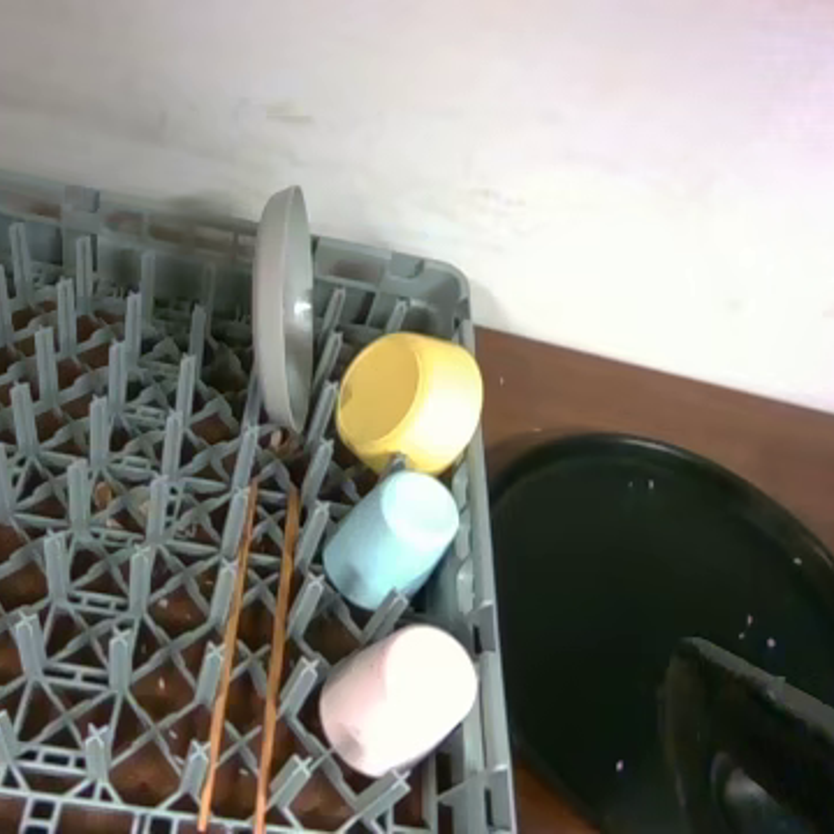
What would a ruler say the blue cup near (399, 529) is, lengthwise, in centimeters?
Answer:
around 10.2 centimeters
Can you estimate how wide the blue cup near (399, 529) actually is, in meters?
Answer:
around 0.063 meters
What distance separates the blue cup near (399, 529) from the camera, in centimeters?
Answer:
around 47.1 centimeters
